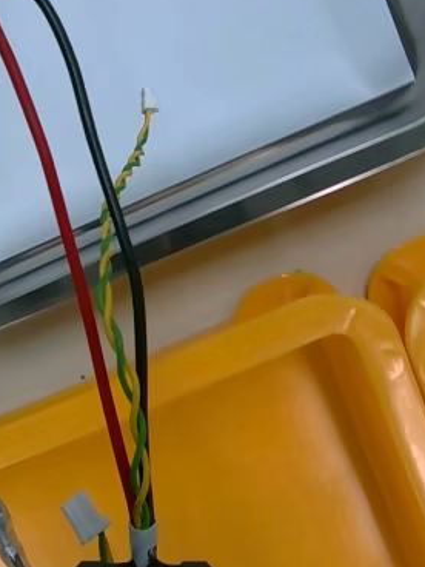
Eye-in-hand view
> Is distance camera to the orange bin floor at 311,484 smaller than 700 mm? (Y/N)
Y
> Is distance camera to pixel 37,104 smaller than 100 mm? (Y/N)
N
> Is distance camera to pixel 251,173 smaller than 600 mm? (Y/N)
Y
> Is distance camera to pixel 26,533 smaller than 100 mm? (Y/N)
N
